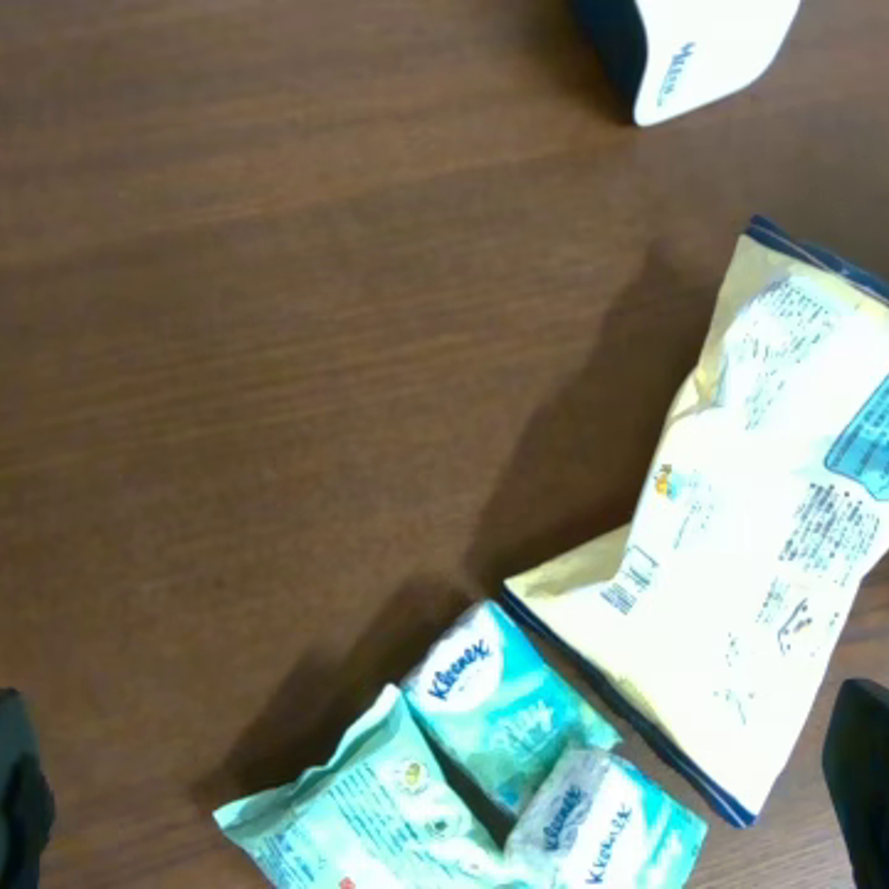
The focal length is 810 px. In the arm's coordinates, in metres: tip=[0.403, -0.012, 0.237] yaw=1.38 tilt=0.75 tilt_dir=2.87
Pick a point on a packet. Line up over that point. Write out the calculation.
Packet: pixel (843, 393)
Where the gripper would land: (389, 702)
Offset right in the picture ≈ 0.185 m
Offset up in the picture ≈ 0.124 m
Picture right, in the arm's axes = (cos(yaw), sin(yaw)) = (cos(1.38), sin(1.38)) = (0.190, 0.982)
Picture up, in the arm's axes = (-sin(yaw), cos(yaw)) = (-0.982, 0.190)
Move = offset right × picture right + offset up × picture up = 0.185 × (0.190, 0.982) + 0.124 × (-0.982, 0.190) = (-0.087, 0.205) m
Goal = tip + move = (0.403, -0.012) + (-0.087, 0.205) = (0.316, 0.193) m
Length of the move = √((-0.087)² + 0.205²) = 0.223 m
Lined up before the move (within 0.02 m)? 0.223 ≥ 0.02, so no
